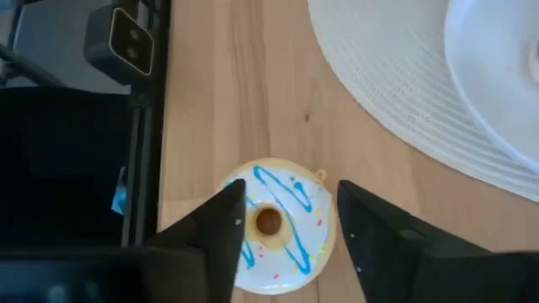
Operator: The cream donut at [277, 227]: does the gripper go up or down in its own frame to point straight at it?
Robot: down
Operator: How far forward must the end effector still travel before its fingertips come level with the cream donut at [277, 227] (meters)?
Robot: approx. 0.05 meters
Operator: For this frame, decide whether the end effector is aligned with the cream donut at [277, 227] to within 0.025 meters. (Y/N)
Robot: N
